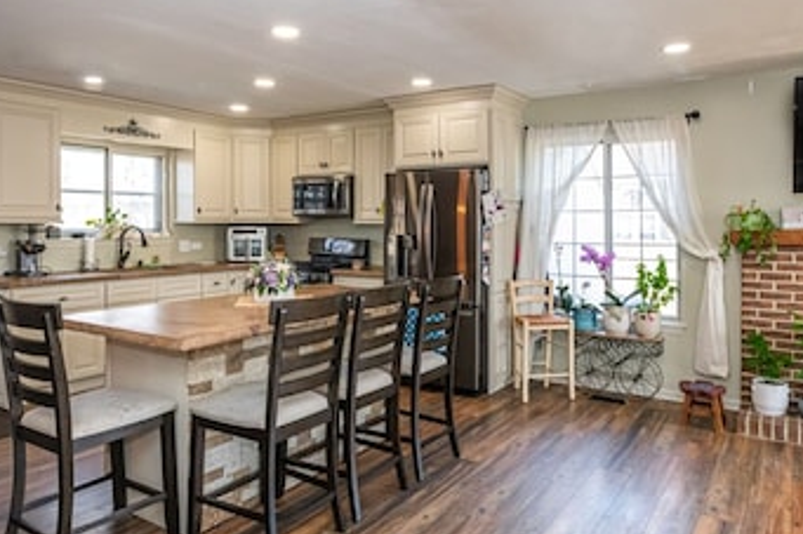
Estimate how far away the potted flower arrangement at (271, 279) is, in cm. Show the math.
Endpoints: (246, 279), (298, 279)
Physical size ~ 26.9 cm
Apparent size = 298 - 246 = 52 px
Focal length ~ 630 px
Depth = focal length * physical size / apparent size = 630 * 26.9 / 52 = 325.9 cm
